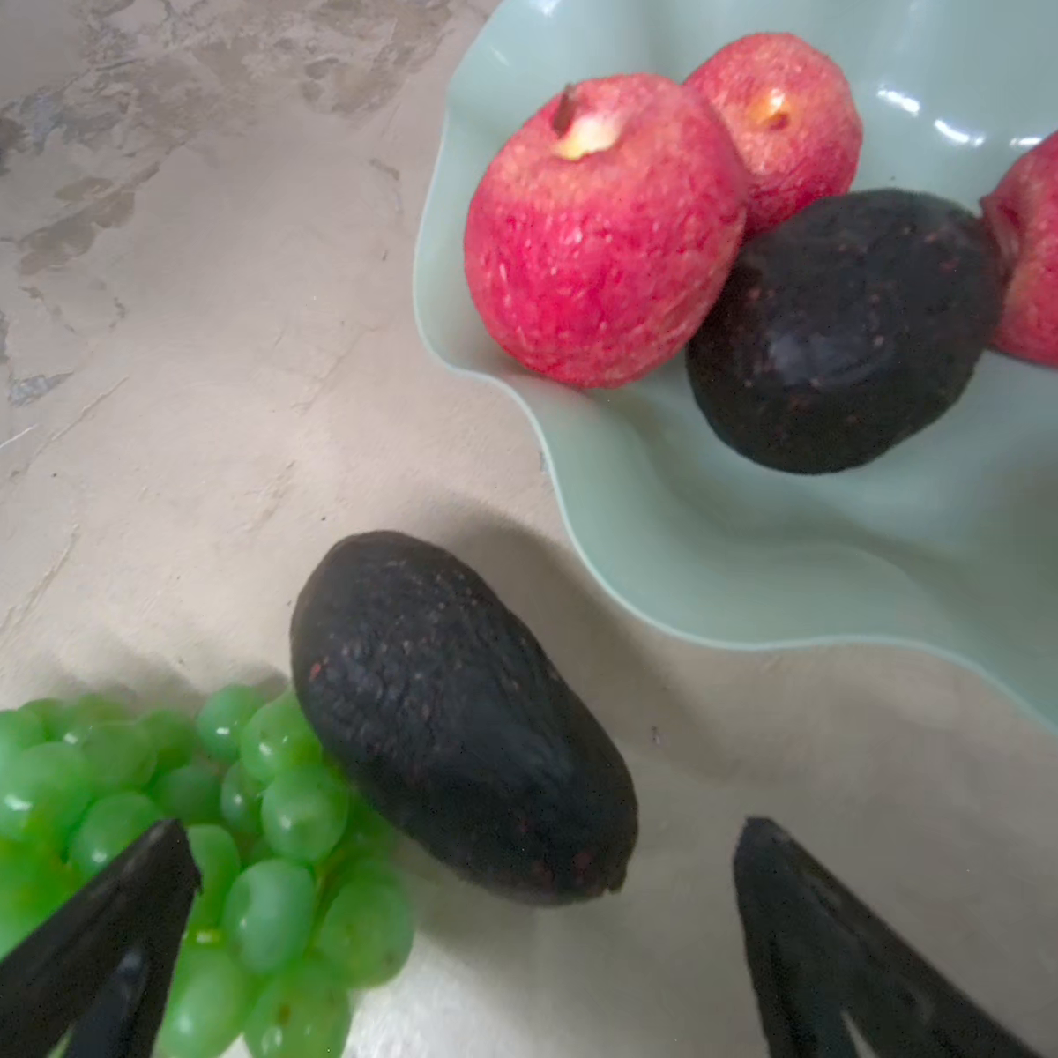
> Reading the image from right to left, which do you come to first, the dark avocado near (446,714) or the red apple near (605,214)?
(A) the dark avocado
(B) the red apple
B
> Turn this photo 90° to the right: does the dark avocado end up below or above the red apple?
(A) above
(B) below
A
